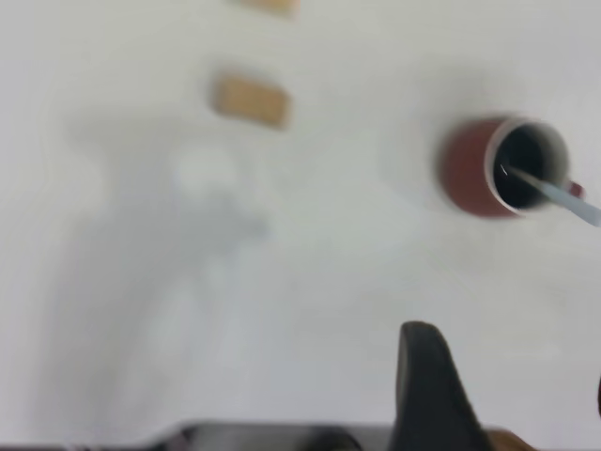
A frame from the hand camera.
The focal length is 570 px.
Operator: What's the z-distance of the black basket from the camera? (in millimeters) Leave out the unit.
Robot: Not found
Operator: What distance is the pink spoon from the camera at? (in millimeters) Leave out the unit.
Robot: Not found
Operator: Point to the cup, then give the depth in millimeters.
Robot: (465, 169), 531 millimetres
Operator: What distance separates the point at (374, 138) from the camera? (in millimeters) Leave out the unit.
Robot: 557
